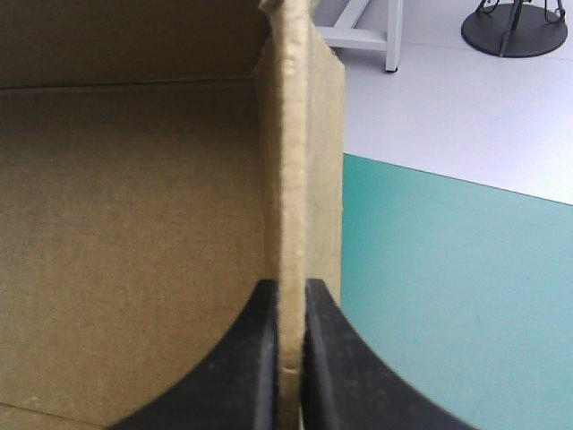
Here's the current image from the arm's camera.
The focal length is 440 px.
| pixel (337, 362) camera range (mm) | 79 |
| 3D distance between pixel (298, 408) and pixel (202, 95) (mm) | 158 |
| pixel (418, 47) distance from viewpoint (mm) | 2589 |
| farther from viewpoint pixel (459, 149) vs pixel (202, 95) | pixel (459, 149) |
| depth of pixel (549, 412) (mm) | 475 |
| more distant: pixel (298, 408) or pixel (380, 115) | pixel (380, 115) |
